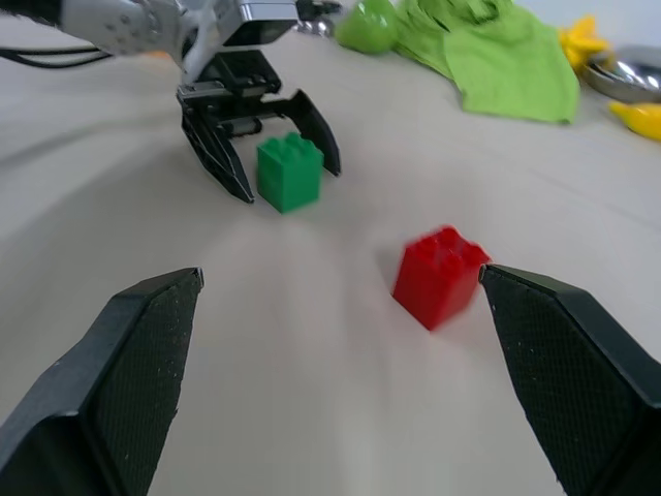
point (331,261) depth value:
10 inches.
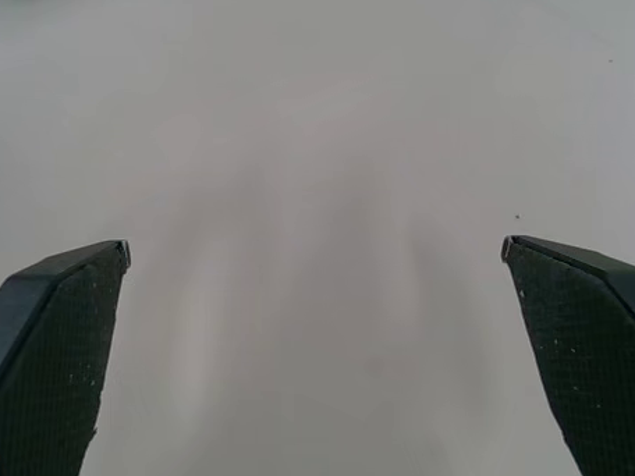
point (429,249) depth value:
8 inches.
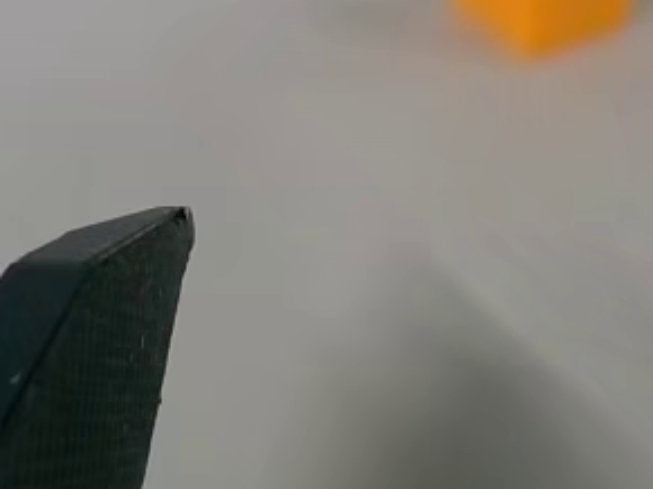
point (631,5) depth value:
9 inches.
